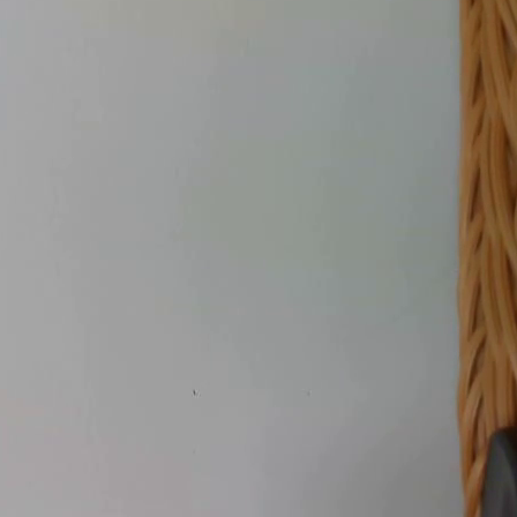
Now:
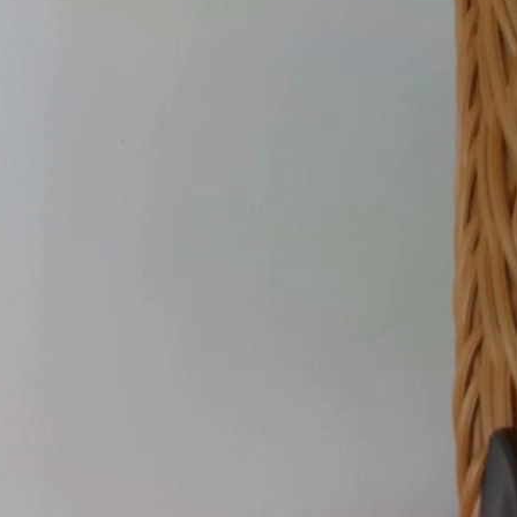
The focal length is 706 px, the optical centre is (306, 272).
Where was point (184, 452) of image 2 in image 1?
[36, 322]
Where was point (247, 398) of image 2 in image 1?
[107, 261]
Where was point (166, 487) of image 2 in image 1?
[18, 360]
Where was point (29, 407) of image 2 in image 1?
out of view
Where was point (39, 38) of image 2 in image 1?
out of view
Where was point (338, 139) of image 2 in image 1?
out of view
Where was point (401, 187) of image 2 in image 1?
[273, 22]
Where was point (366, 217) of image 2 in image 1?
[235, 57]
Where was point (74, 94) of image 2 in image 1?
out of view
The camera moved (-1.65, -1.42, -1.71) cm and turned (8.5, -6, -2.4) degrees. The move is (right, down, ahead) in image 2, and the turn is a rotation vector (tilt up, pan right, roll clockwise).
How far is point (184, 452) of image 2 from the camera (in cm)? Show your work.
Same point in image 1: (36, 322)
Lens distortion: small
Corrected for the turn = (36, 322) rotated by (-8.5, 6, 2.4) degrees = (109, 416)
Parallax in x = 109 − 184 = -75 px
Pixels from centre = 109 − 306 = -197 px
Depth = (focal length × move right − pixels from centre × move ahead) / parallax = (706 × (-1.65) − (-197) × (-1.71)) / (-75) = (-1164.9 − 336.87) / (-75) = -1501.77 / (-75) = 20.0 cm
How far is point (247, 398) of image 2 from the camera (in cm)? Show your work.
Same point in image 1: (107, 261)
Lens distortion: small
Corrected for the turn = (107, 261) rotated by (-8.5, 6, 2.4) degrees = (182, 359)
Parallax in x = 182 − 247 = -65 px
Pixels from centre = 182 − 306 = -124 px
Depth = (focal length × move right − pixels from centre × move ahead) / parallax = (706 × (-1.65) − (-124) × (-1.71)) / (-65) = (-1164.9 − 212.04) / (-65) = -1376.94 / (-65) = 21.2 cm
